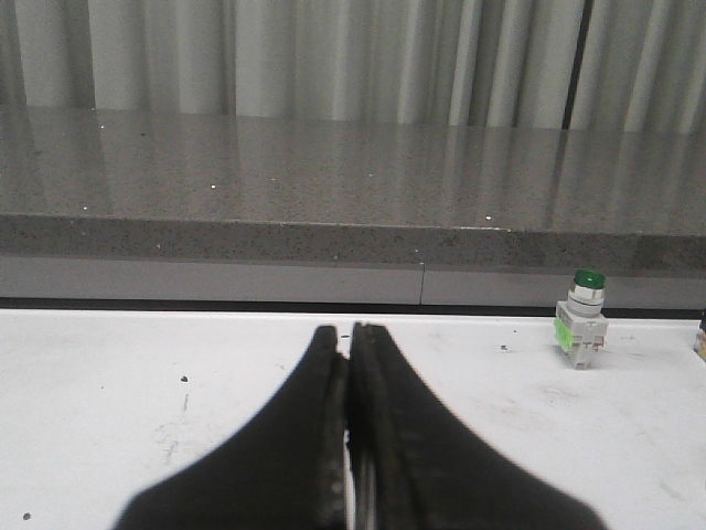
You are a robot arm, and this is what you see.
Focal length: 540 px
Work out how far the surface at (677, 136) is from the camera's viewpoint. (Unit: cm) around 109.5 cm
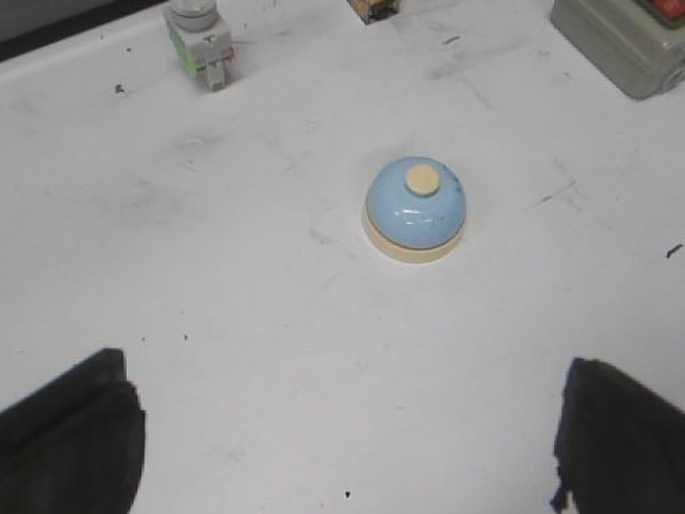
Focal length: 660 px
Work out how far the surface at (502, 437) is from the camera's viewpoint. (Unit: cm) around 34.6 cm
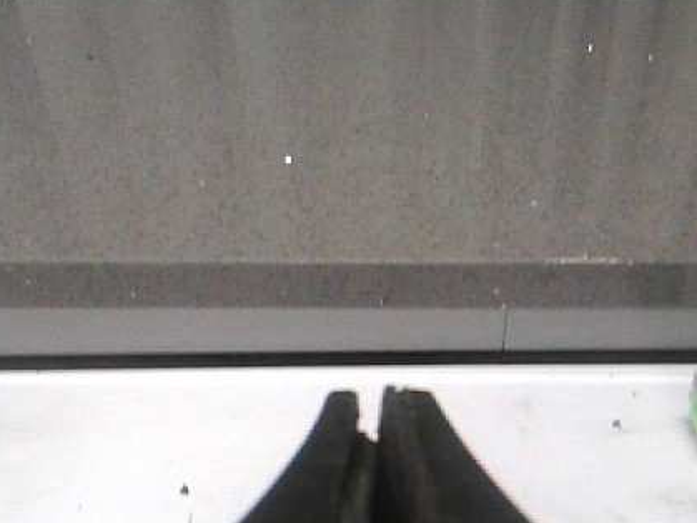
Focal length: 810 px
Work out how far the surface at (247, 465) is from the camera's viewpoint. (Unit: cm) around 51.5 cm
